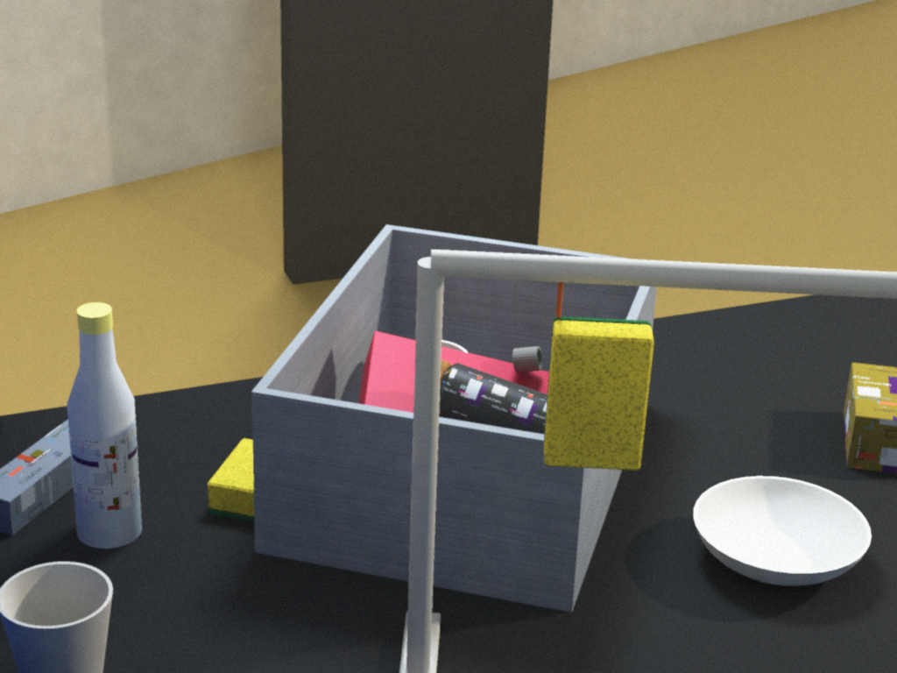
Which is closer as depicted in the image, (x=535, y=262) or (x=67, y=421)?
(x=535, y=262)

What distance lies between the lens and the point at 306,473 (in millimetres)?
1481

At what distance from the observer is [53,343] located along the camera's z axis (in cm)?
349.9

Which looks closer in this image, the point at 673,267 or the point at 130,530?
the point at 673,267

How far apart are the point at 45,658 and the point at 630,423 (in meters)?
0.495

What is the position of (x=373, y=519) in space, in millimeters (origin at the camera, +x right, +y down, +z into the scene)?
(-67, 164, 1483)

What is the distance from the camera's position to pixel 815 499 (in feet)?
5.237

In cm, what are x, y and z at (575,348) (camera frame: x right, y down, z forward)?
(9.2, 0.9, 119.7)

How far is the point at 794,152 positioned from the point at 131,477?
3497 millimetres

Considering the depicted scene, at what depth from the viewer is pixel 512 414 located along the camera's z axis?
1510 mm

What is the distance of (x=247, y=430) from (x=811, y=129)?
3.477m

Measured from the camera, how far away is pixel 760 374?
1887 millimetres

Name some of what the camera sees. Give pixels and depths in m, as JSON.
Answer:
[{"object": "cap", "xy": [527, 359], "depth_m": 1.625}, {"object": "sponge", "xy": [597, 393], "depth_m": 1.213}]

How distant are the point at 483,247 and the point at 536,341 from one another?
0.121m

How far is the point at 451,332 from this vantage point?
6.003ft

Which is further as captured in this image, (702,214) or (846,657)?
(702,214)

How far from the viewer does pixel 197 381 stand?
337.3 centimetres

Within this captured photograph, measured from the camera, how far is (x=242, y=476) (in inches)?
62.43
